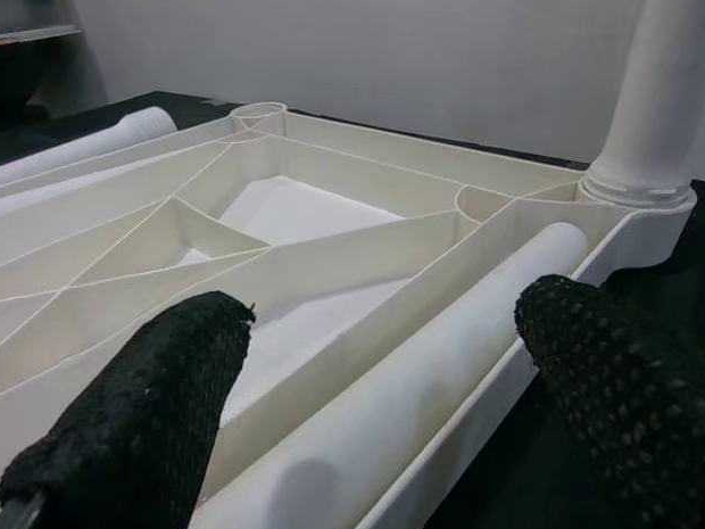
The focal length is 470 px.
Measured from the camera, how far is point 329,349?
16.6 cm

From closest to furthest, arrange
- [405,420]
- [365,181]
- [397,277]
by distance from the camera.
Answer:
[405,420] → [397,277] → [365,181]

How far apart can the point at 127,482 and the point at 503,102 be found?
44.7 cm

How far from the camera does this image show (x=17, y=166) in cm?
35.9

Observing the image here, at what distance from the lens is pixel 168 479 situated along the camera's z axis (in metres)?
0.062

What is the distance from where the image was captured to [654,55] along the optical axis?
212 millimetres

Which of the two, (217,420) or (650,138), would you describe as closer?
(217,420)

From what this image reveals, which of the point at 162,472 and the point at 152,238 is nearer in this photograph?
the point at 162,472

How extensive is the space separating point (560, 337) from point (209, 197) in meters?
0.289

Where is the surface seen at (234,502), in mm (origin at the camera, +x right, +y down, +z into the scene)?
(-28, 57, 111)

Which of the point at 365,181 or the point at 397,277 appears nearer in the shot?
the point at 397,277

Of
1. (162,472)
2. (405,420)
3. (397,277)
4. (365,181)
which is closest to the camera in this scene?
(162,472)

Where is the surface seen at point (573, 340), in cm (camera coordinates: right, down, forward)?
(3.9, 1.3, 8.0)

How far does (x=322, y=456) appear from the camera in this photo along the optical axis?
0.398ft

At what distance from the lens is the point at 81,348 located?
20.5cm

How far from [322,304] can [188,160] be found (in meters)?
0.203

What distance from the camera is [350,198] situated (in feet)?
1.092

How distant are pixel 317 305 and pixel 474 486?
11.2cm

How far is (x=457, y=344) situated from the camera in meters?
0.159

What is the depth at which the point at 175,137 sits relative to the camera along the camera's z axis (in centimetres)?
39.5

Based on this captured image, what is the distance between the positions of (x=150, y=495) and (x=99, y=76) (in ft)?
3.020

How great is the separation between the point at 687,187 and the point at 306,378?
20.1cm

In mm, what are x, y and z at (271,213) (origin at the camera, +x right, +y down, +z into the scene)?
(-57, -36, 322)
